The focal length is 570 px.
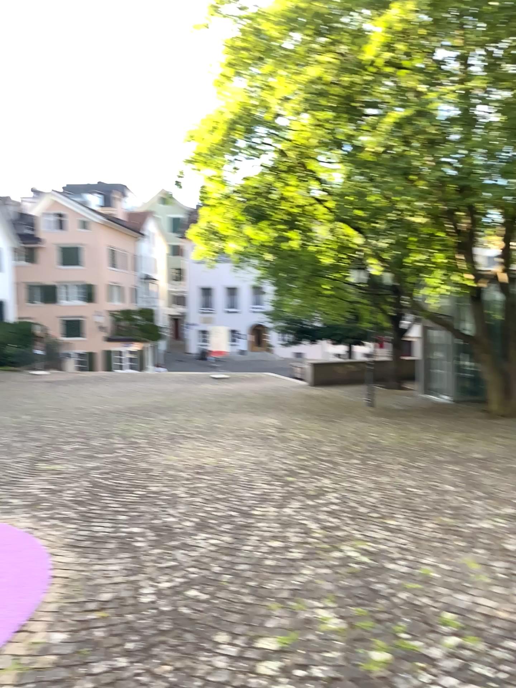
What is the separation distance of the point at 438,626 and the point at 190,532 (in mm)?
1923

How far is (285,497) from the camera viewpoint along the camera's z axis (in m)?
4.80

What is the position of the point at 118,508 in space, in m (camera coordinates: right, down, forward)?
(-1.15, 1.42, 4.73)

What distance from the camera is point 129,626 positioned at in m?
2.67

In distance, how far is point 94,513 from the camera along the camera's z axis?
4598 millimetres

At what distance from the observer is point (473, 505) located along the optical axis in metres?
4.42

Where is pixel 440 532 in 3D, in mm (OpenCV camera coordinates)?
(1227, 1306, 3811)

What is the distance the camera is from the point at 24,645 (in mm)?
2543

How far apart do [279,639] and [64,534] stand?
2.15 m

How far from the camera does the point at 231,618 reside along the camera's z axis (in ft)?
8.85

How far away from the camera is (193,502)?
15.6ft

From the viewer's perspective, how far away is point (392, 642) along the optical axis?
244cm

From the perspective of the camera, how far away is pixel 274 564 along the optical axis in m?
3.34

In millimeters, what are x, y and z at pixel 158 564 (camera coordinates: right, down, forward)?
(-590, 1367, 3424)
